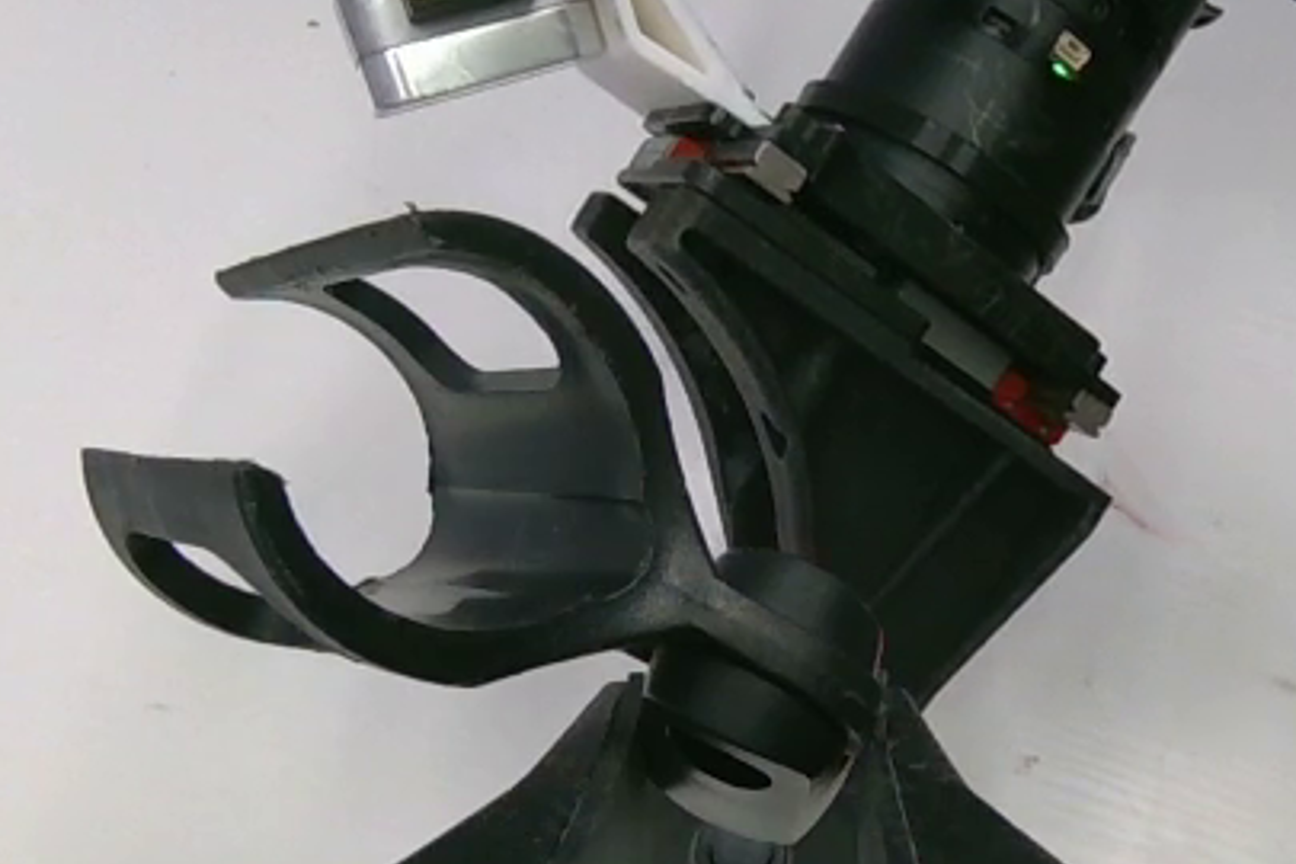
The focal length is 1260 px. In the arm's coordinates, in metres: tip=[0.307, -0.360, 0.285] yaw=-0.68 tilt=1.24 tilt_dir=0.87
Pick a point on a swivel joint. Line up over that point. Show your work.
Swivel joint: pixel (747, 721)
Spot straight below the gripper: (761, 720)
Error right in the picture ~ -0.001 m
Error up in the picture ~ -0.005 m
Picture right, in the arm's axes = (cos(yaw), sin(yaw)) = (cos(-0.68), sin(-0.68)) = (0.778, -0.629)
Picture up, in the arm's axes = (-sin(yaw), cos(yaw)) = (0.629, 0.778)
Move = error right * picture right + error up * picture up = -0.001 * (0.778, -0.629) + (-0.005) * (0.629, 0.778) = (-0.004, -0.003) m
New position = tip + move = (0.307, -0.360) + (-0.004, -0.003) = (0.303, -0.363) m
Distance to move = sqrt((-0.004)**2 + (-0.003)**2) = 0.005 m
Lined up already (within 0.02 m)? 0.005 < 0.02, so yes
